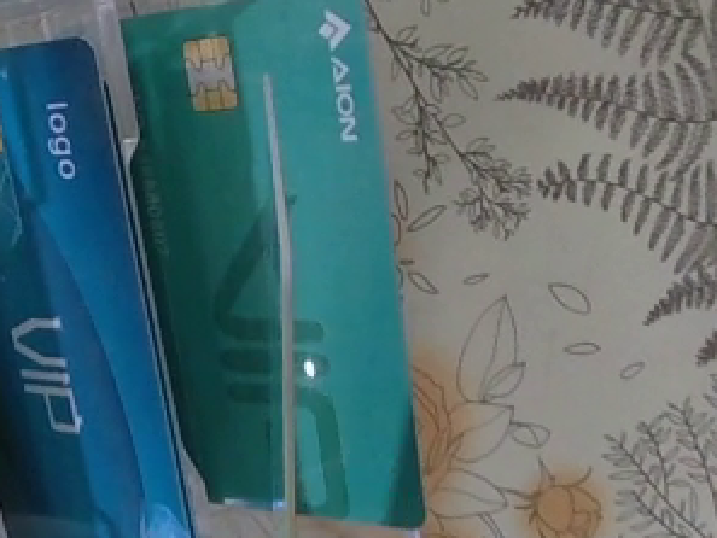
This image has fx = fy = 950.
**Question:** Depth-wise, point 397,158 or point 334,102: which comes first?
**Answer:** Point 334,102.

**Question:** Seen from the camera, which is farther off, point 701,529 or point 90,447?
**Answer:** Point 701,529.

**Question:** what is distance of point 201,302 to the camera
I need it in cm.
**Answer:** Approx. 15.5 cm.

**Question:** Can you estimate how far point 701,529 is from point 8,382? I need it in cm.
**Answer:** Approx. 18.3 cm.

